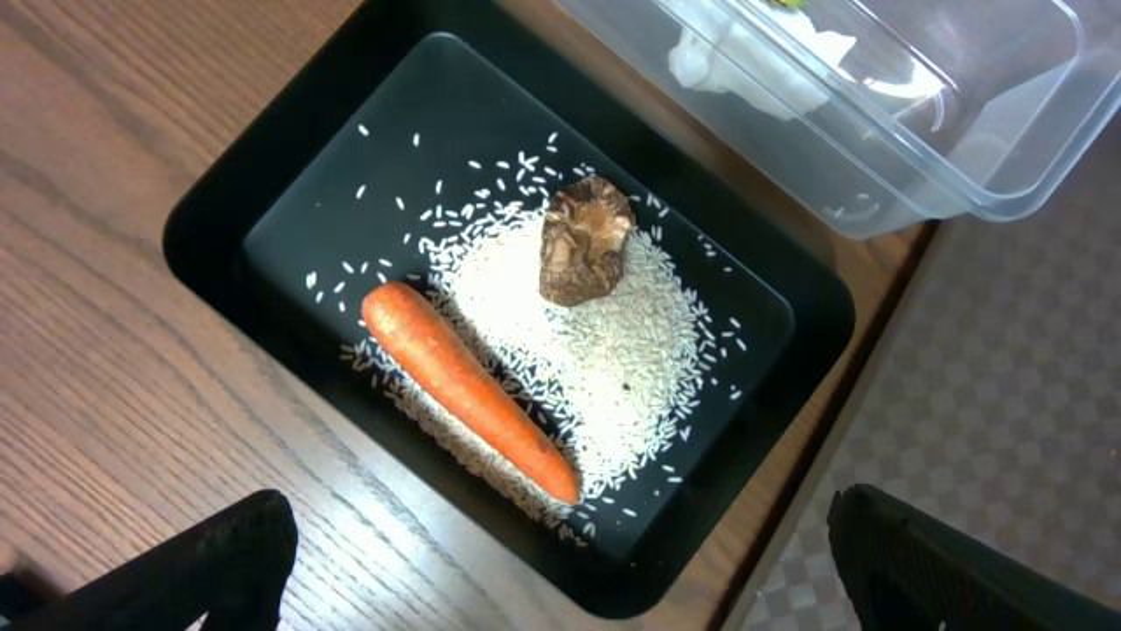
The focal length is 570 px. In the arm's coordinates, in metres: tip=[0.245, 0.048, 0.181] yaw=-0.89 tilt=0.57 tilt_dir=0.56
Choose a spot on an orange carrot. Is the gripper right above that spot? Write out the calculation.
Orange carrot: pixel (466, 386)
Where the gripper would land: (532, 427)
Gap right in the image ≈ -0.030 m
Gap up in the image ≈ 0.019 m
Image right, in the arm's axes = (cos(yaw), sin(yaw)) = (cos(-0.89), sin(-0.89)) = (0.629, -0.777)
Image up, in the arm's axes = (-sin(yaw), cos(yaw)) = (0.777, 0.629)
Move = gap right × image right + gap up × image up = -0.030 × (0.629, -0.777) + 0.019 × (0.777, 0.629) = (-0.004, 0.035) m
Goal = tip + move = (0.245, 0.048) + (-0.004, 0.035) = (0.241, 0.083) m
Length of the move = √((-0.004)² + 0.035²) = 0.035 m
Lined up (within 0.02 m)? 0.035 ≥ 0.02, so no
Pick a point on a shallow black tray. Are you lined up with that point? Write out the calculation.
Shallow black tray: pixel (230, 193)
Where the gripper would land: (532, 427)
Gap right in the image ≈ -0.142 m
Gap up in the image ≈ 0.106 m
Image right, in the arm's axes = (cos(yaw), sin(yaw)) = (cos(-0.89), sin(-0.89)) = (0.629, -0.777)
Image up, in the arm's axes = (-sin(yaw), cos(yaw)) = (0.777, 0.629)
Move = gap right × image right + gap up × image up = -0.142 × (0.629, -0.777) + 0.106 × (0.777, 0.629) = (-0.007, 0.177) m
Goal = tip + move = (0.245, 0.048) + (-0.007, 0.177) = (0.238, 0.225) m
Length of the move = √((-0.007)² + 0.177²) = 0.177 m
Lined up (within 0.02 m)? 0.177 ≥ 0.02, so no
